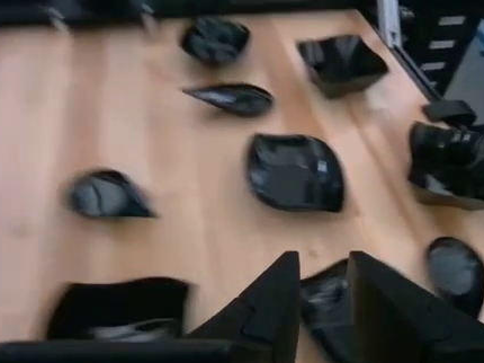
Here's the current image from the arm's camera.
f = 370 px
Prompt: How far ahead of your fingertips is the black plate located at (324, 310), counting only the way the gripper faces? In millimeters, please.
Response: 113

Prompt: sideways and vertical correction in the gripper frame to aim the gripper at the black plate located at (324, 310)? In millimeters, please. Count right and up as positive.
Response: [11, -96]

